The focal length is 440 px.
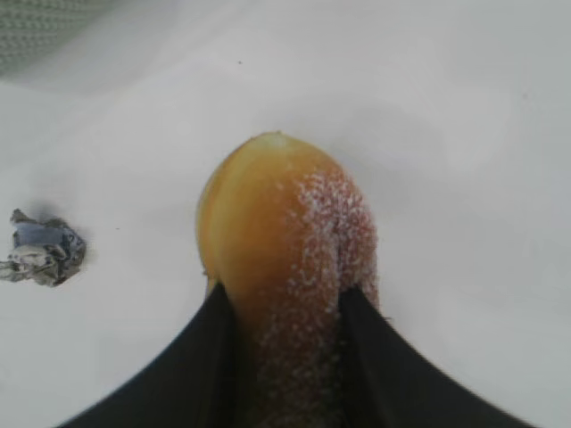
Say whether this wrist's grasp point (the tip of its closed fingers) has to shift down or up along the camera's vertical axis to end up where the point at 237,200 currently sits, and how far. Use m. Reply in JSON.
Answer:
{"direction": "up", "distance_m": 0.025}

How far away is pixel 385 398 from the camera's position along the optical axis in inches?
2.60

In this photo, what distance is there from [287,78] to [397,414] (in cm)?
14.1

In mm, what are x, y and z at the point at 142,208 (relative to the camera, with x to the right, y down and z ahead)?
(-66, 5, 199)

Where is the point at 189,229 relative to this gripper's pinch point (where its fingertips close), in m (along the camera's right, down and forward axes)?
(-0.044, -0.011, 0.078)

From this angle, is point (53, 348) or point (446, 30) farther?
point (53, 348)

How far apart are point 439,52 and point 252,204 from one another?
11.6cm

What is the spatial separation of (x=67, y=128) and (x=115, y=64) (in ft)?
0.120

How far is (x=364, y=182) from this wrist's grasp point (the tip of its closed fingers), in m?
0.080

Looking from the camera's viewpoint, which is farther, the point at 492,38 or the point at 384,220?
the point at 384,220

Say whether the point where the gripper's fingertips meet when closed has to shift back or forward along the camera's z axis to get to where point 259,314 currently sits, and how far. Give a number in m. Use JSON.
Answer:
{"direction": "back", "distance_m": 0.033}

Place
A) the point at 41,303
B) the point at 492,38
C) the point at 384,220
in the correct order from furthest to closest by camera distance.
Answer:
the point at 41,303 > the point at 384,220 > the point at 492,38

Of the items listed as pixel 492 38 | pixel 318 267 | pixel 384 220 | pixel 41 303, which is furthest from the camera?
pixel 41 303

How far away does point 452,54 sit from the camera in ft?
0.556

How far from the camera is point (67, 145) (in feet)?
0.641

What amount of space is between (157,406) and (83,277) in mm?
166

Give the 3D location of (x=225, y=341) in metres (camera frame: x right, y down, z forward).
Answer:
(-0.012, 0.028, 0.086)

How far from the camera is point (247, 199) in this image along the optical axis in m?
0.094

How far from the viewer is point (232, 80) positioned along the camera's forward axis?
0.593ft

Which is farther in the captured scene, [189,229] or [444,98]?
[189,229]

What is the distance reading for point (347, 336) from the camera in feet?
0.292

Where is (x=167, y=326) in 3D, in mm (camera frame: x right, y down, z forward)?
(-58, 63, 212)

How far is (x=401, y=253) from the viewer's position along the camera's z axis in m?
0.192

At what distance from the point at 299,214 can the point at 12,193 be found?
17.2 cm

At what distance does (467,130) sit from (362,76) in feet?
0.155

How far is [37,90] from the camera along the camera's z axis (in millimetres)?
190

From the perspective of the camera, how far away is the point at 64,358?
0.223 metres
